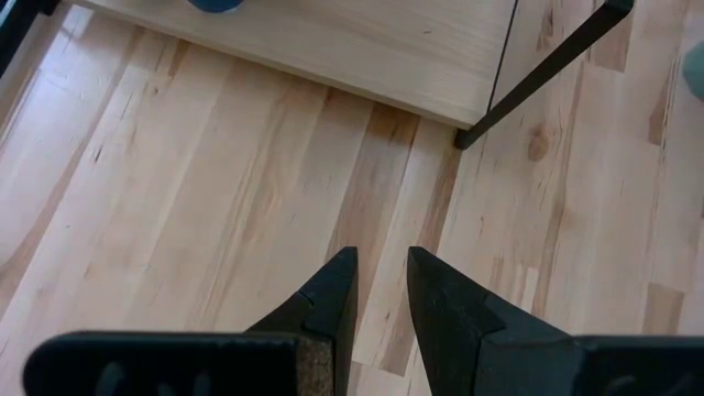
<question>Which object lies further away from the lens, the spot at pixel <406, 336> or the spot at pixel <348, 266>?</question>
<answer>spot at pixel <406, 336></answer>
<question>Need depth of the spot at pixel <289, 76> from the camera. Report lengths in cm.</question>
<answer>32.2</answer>
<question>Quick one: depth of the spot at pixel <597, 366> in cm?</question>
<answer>3.7</answer>
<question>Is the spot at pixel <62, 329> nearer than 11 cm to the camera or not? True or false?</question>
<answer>false</answer>
